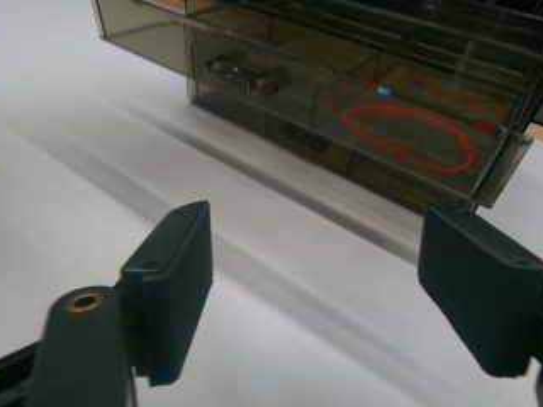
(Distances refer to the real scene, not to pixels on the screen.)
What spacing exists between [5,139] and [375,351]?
26.2 cm

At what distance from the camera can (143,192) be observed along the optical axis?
0.731 ft

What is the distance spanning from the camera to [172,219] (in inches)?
3.56

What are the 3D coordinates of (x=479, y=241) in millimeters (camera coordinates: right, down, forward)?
(44, 8, 76)

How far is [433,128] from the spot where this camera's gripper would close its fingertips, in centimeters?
6.4

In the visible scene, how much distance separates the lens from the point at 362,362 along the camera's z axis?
0.154 metres

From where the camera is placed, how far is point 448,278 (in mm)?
87

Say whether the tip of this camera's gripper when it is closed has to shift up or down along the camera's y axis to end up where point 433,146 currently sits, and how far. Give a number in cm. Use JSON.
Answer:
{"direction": "up", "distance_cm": 2.8}

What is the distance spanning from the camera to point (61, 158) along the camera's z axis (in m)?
0.239

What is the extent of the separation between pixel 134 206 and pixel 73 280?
5.5 centimetres

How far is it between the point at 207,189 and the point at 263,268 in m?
0.071

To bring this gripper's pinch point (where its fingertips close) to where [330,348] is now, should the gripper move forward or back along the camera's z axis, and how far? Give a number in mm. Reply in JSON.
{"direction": "forward", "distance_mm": 45}

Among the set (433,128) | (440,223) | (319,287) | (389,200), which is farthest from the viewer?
(389,200)

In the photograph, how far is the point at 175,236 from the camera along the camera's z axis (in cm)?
8.1

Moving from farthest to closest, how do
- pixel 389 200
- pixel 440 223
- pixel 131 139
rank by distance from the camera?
pixel 131 139
pixel 389 200
pixel 440 223

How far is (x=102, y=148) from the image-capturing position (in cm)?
25.3

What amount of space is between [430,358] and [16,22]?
1.720ft

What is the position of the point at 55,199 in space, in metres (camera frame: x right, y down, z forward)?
(-0.121, -0.002, 0.211)

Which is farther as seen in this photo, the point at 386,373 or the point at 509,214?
the point at 509,214

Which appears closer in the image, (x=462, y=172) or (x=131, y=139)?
(x=462, y=172)

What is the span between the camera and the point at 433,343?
0.164m

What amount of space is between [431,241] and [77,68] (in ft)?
1.196

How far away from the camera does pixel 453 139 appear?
0.133 metres

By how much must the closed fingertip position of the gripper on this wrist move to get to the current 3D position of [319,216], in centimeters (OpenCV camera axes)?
(1.7, 0.1, 11.2)

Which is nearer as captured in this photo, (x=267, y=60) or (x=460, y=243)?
(x=460, y=243)

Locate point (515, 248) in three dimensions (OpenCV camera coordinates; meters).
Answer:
(0.050, 0.009, 0.073)

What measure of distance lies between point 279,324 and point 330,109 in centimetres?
9.7
